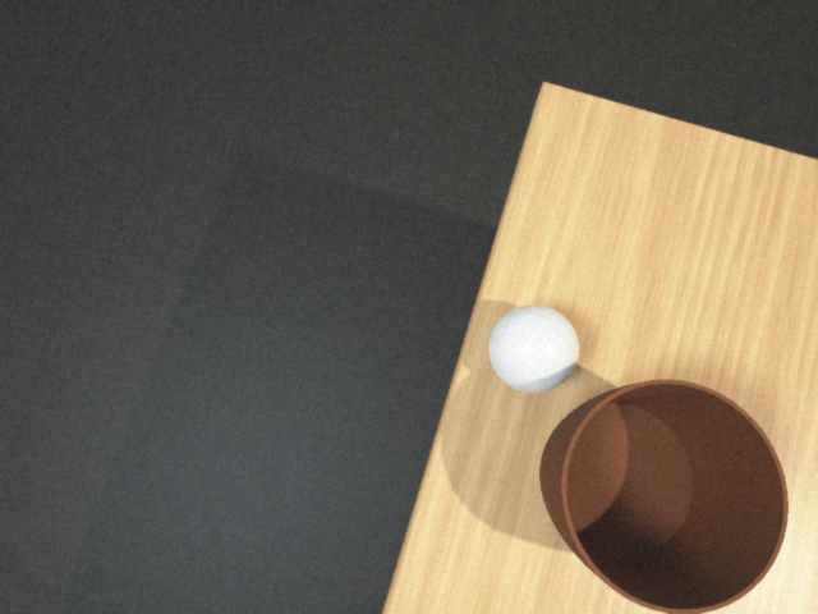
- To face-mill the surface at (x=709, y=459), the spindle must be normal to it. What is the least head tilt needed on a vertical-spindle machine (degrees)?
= 83
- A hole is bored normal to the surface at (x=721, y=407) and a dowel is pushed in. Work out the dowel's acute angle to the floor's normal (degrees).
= 88
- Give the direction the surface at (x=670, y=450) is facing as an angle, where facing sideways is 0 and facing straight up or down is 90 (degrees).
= 90
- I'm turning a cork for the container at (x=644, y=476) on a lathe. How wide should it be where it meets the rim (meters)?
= 0.112
